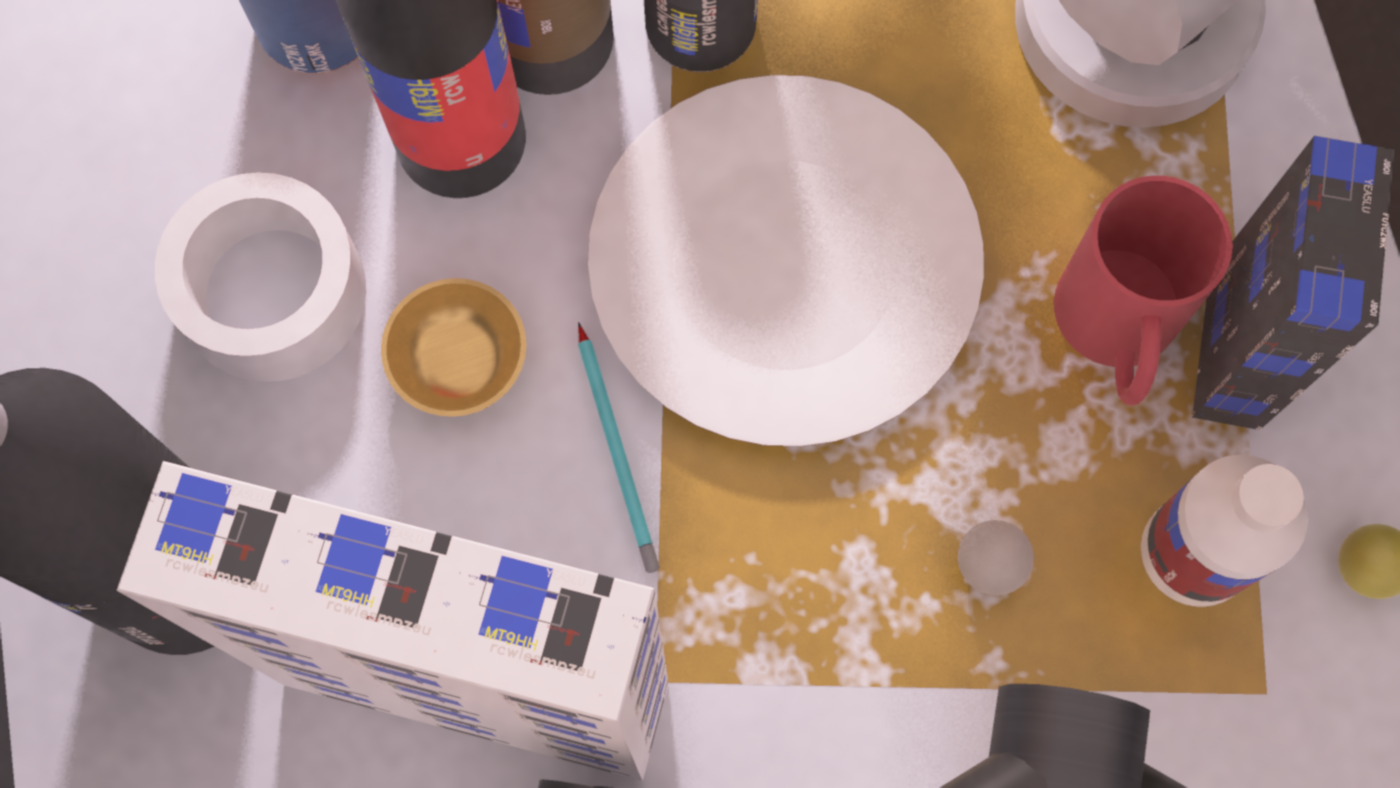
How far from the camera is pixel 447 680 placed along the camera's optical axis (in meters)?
0.677

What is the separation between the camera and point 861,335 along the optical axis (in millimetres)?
996

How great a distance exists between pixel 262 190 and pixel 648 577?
29.9cm

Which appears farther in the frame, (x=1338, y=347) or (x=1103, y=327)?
(x=1103, y=327)

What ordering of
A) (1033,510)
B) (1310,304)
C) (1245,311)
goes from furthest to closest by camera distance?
(1033,510), (1245,311), (1310,304)

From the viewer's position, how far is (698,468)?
3.210ft

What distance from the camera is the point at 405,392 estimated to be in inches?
38.01

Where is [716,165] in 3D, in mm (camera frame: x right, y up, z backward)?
(9, 131, -1023)

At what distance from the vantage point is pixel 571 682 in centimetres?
66.5

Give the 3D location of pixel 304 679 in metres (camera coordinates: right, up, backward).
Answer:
(-0.192, -0.139, -0.865)

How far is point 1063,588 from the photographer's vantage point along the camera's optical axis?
95.9 centimetres

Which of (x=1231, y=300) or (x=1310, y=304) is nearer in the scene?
(x=1310, y=304)

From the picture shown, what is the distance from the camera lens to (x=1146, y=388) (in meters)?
0.917

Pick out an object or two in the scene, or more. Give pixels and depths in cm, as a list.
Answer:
- box (1297, 284): 81.8 cm
- ball (995, 557): 92.4 cm

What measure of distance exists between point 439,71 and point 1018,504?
386 mm

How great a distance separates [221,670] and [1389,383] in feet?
2.162

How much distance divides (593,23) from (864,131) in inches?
6.55

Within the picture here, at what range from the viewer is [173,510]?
2.246 feet
